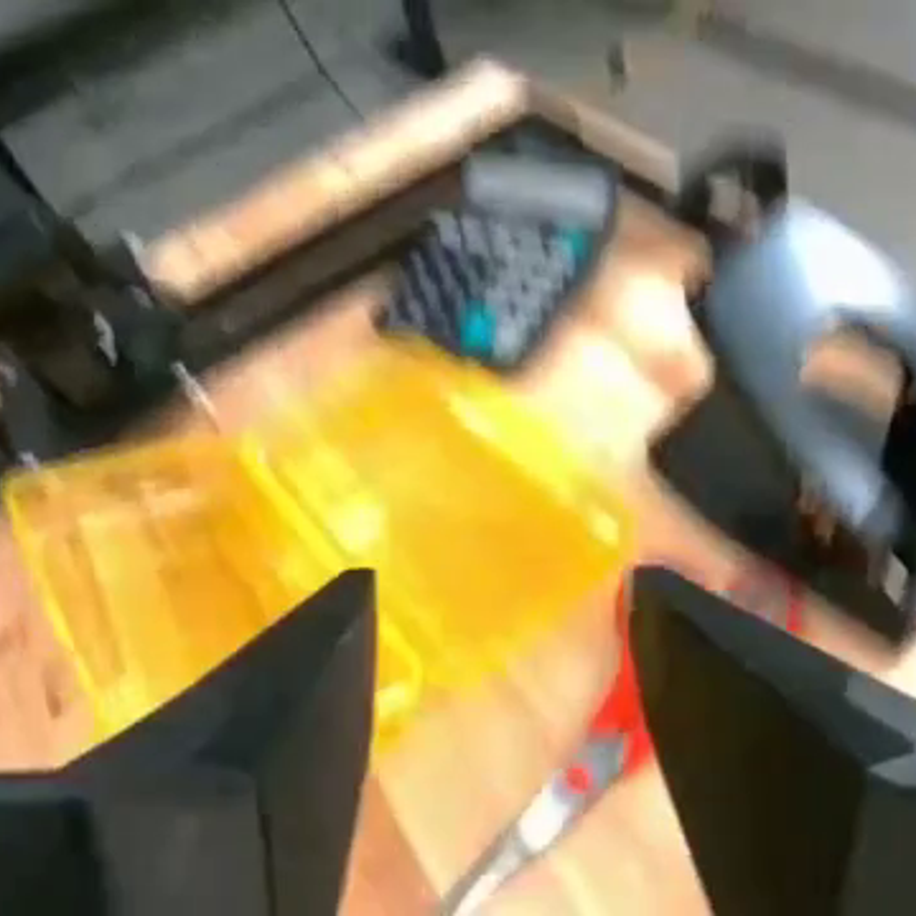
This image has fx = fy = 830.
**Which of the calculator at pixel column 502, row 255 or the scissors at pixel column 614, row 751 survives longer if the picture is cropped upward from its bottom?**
The calculator.

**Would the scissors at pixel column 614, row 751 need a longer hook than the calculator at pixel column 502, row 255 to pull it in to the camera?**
No.

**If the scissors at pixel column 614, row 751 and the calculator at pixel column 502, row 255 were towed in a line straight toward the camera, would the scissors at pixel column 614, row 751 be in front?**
Yes.

